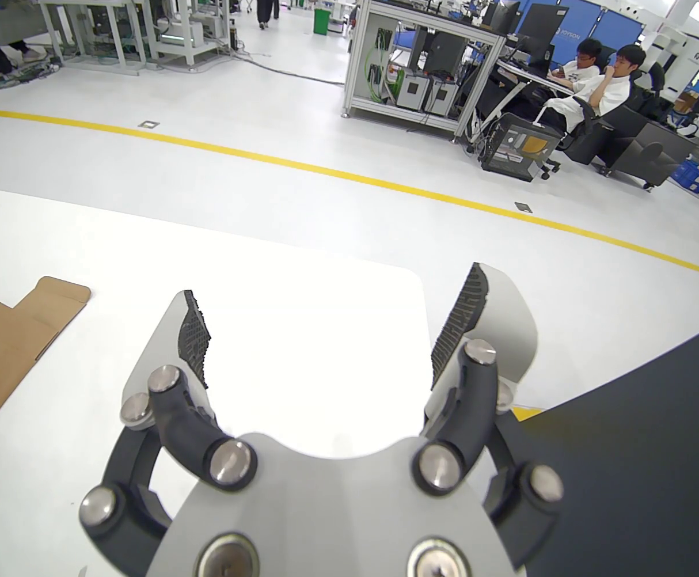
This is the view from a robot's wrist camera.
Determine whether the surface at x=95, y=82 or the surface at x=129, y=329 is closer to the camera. The surface at x=129, y=329.
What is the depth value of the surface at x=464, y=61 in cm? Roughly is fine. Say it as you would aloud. Two hundred sixty-nine centimetres.
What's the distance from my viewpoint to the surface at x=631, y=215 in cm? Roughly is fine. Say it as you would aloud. Two hundred forty-three centimetres.
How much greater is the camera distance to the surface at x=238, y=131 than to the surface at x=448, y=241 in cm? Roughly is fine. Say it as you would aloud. Forty-three centimetres.
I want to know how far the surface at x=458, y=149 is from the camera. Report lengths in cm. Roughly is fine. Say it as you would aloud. Two hundred fifty-eight centimetres.
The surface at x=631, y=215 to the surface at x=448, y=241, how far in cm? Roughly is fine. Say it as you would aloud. Two hundred twenty-three centimetres.
